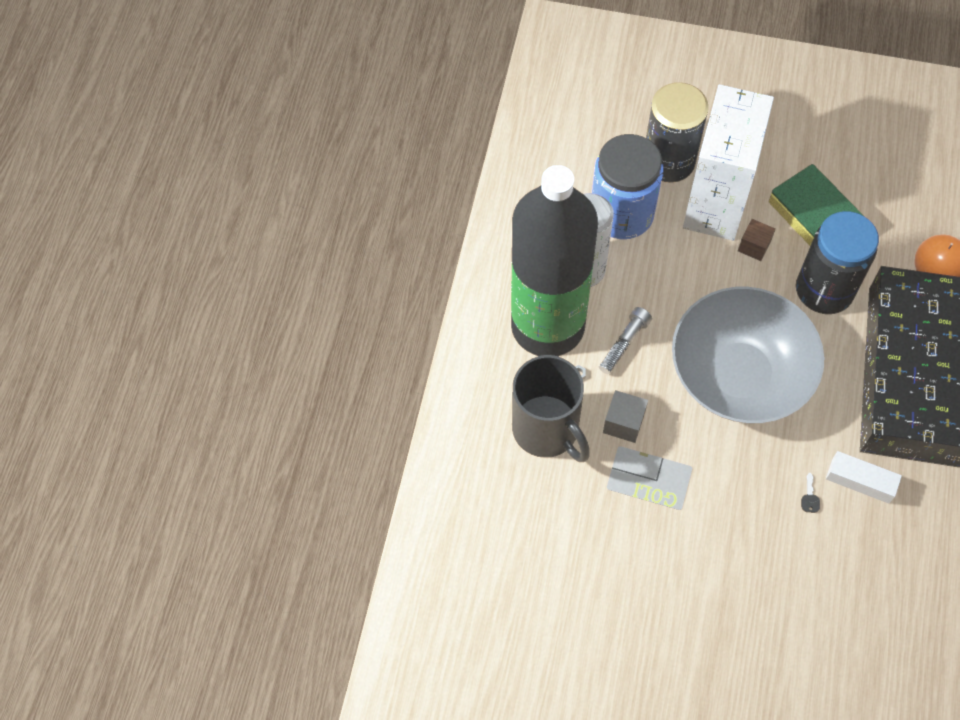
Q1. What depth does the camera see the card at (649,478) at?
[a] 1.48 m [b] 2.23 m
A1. [a] 1.48 m

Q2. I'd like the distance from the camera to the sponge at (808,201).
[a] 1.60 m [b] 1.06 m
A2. [a] 1.60 m

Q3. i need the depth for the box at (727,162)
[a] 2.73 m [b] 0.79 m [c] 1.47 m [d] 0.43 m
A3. [c] 1.47 m

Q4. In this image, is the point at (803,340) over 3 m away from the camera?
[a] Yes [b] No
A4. [b] No

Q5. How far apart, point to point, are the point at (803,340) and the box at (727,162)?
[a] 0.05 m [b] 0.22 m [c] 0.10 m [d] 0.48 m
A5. [b] 0.22 m

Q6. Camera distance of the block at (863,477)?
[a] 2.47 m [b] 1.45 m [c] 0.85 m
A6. [b] 1.45 m

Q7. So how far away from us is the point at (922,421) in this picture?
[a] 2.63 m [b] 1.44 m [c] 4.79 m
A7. [b] 1.44 m

